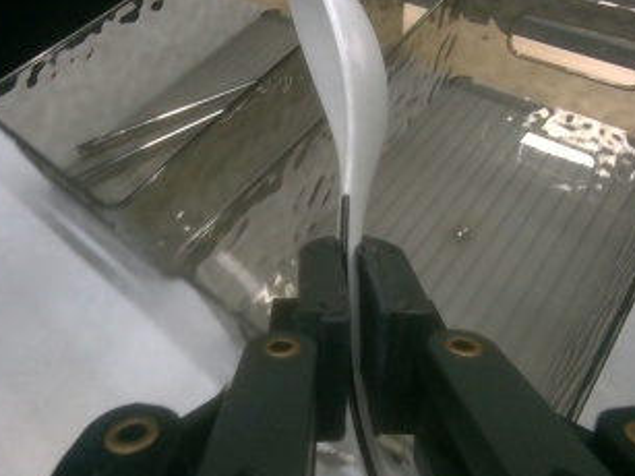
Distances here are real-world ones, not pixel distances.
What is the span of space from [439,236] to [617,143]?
137 millimetres

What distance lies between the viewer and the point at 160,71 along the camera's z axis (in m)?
0.366

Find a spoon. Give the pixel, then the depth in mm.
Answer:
(352, 108), 103 mm

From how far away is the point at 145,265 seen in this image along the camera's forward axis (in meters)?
0.280

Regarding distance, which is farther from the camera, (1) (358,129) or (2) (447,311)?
(2) (447,311)

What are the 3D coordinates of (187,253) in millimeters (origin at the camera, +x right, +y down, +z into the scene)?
(-55, 7, 189)

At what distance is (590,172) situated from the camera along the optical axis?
282 millimetres

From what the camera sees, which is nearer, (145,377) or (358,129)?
(358,129)

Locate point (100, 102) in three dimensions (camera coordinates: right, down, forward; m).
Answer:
(-0.164, -0.102, 0.336)

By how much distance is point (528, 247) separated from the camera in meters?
0.258

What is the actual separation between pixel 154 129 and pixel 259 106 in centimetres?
13.3

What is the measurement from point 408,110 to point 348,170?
23.0 cm

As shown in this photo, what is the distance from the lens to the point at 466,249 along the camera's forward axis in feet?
0.856

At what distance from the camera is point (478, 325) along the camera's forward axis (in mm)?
235

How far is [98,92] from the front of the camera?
33.1 cm

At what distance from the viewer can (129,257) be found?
28.6 cm

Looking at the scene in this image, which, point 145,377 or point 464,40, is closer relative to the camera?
point 145,377

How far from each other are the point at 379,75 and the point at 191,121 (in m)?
0.266
